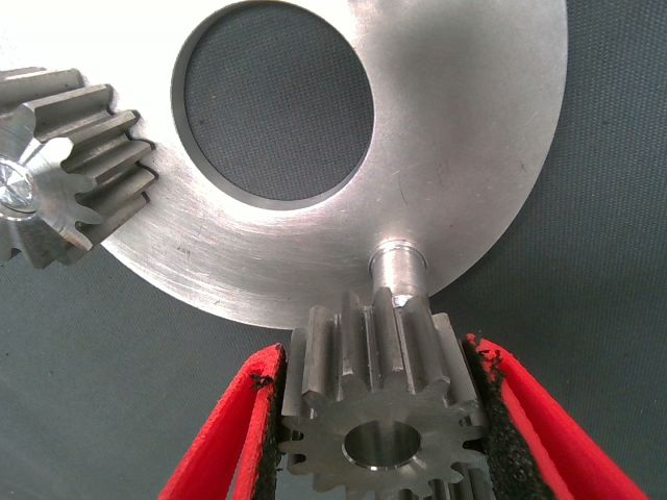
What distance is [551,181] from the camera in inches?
4.29

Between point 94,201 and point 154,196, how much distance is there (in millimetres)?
24

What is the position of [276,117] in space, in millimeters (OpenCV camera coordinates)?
(-16, -33, 104)

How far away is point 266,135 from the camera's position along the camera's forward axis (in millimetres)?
107

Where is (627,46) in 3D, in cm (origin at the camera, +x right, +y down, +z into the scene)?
(6.7, -4.6, 9.2)

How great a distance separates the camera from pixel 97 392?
0.171 metres

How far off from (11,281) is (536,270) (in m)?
0.180

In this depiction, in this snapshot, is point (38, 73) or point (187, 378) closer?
point (38, 73)

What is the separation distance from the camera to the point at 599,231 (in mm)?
116

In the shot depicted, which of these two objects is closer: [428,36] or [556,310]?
[428,36]

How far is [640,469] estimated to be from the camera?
6.68 inches

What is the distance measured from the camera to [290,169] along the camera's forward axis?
11.1cm

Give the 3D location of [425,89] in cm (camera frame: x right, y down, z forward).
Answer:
(2.0, -3.6, 9.3)

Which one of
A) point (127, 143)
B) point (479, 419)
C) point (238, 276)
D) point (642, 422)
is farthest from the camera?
point (642, 422)

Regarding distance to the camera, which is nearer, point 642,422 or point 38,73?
point 38,73

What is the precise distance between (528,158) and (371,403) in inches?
2.79

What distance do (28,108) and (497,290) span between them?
12.8 cm

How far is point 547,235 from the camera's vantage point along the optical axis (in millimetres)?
118

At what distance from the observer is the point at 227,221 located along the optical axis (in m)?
0.115

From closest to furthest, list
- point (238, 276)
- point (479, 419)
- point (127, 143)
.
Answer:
point (479, 419) < point (127, 143) < point (238, 276)

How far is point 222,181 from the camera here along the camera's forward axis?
11.3 cm

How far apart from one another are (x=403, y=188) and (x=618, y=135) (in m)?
0.056

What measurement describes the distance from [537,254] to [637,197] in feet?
0.098
